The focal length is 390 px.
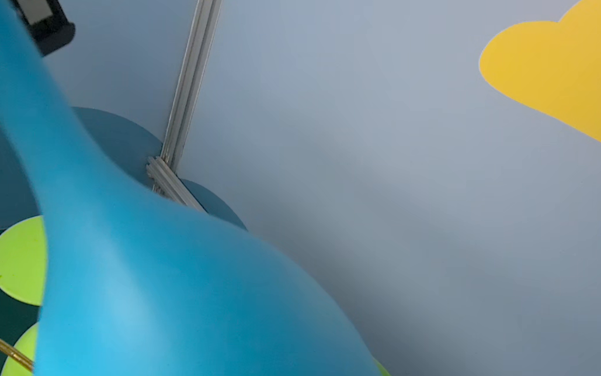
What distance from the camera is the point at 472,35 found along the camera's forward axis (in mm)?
481

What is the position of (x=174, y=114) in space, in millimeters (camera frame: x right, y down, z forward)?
(-273, -147, 816)

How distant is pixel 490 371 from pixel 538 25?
0.351 metres

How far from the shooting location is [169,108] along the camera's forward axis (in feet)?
2.663

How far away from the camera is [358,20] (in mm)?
563

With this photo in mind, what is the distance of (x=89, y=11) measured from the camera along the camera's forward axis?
606mm

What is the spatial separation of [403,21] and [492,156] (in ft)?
0.609

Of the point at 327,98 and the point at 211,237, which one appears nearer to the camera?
the point at 211,237

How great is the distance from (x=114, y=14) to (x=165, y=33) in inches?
4.09

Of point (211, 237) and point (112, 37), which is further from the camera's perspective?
point (112, 37)

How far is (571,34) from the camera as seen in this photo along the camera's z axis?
0.429 meters

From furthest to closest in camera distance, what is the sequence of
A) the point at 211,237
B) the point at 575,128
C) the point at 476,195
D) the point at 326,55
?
the point at 326,55 > the point at 476,195 > the point at 575,128 > the point at 211,237

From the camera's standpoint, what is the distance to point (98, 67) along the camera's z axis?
0.660 meters

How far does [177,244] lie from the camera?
0.059 metres

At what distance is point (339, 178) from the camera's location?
1.982 ft

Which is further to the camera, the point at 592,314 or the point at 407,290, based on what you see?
the point at 407,290

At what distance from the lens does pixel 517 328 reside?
0.478 m

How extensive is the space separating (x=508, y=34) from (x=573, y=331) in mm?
288

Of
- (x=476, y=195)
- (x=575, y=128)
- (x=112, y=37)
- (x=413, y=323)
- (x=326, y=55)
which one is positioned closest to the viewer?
(x=575, y=128)

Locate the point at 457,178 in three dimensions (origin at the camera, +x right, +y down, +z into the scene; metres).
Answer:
(0.175, -0.009, 0.503)

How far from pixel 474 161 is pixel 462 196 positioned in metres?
0.039

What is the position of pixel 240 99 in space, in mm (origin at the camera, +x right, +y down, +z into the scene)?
(-115, -152, 722)

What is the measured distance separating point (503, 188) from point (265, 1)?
1.457 feet
